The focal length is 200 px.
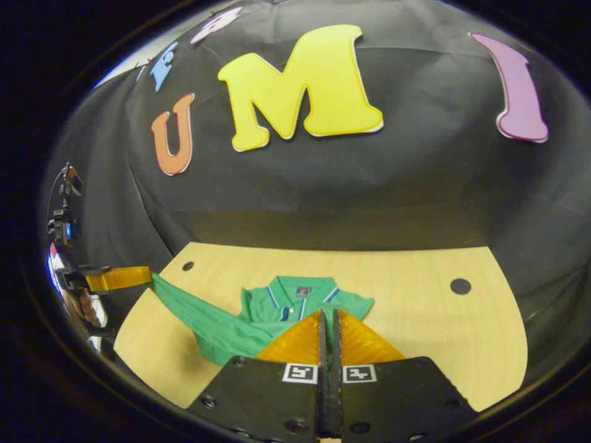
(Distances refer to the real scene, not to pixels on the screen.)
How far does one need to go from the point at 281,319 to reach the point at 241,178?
1.249 feet

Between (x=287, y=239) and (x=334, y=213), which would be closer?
(x=334, y=213)

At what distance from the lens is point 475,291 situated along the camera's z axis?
27.1 centimetres

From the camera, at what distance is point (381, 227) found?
42.0cm

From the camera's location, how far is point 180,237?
807 millimetres

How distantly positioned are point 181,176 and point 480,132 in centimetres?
79.7

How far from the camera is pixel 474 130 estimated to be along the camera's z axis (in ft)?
0.652

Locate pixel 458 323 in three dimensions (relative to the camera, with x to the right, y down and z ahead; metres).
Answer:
(0.302, 0.230, 0.231)

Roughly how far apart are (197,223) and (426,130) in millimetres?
745

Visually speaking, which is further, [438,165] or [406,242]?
[406,242]

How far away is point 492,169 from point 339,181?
0.324 m

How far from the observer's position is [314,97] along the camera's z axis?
300 mm

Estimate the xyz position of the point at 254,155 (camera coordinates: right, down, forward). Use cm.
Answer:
(-9.9, -17.0, 42.4)

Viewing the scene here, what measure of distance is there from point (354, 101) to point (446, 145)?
18.6cm

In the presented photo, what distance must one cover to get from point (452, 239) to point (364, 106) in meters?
0.409

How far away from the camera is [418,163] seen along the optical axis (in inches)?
11.33

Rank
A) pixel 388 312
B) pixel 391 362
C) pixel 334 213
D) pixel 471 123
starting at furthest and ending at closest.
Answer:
pixel 334 213 → pixel 388 312 → pixel 471 123 → pixel 391 362

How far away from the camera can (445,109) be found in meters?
0.207

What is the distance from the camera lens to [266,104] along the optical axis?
0.345 m

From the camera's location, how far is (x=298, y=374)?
57 millimetres

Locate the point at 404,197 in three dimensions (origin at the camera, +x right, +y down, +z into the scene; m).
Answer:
(0.213, -0.057, 0.342)

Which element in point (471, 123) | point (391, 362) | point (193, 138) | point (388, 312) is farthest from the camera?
point (193, 138)

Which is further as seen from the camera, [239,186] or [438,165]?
[239,186]
